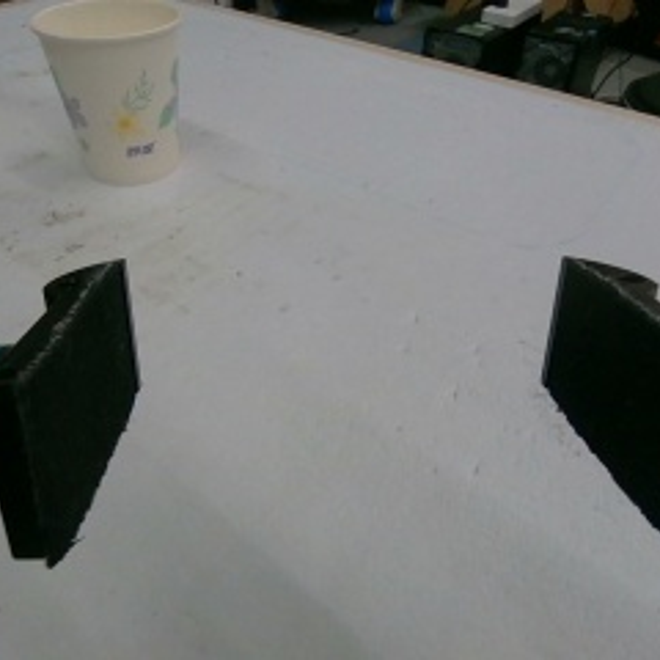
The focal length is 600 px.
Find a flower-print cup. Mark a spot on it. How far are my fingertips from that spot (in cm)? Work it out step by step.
Where the fingertips would meet: at (341, 364), depth ≈ 11.2 cm
Flower-print cup: at (105, 94), depth ≈ 29.5 cm
Ahead = object depth - fingertip depth = 29.5 - 11.2 = 18.3 cm
Right of the fingertips ≈ -10.2 cm
Down from the fingertips ≈ -12.3 cm
Total distance = sqrt(ahead^2 + right^2 + down^2) = sqrt(18.3^2 + (-10.2)^2 + (-12.3)^2) = 24.3 cm
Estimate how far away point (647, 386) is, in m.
0.085
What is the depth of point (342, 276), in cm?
27.3
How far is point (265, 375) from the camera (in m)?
0.226
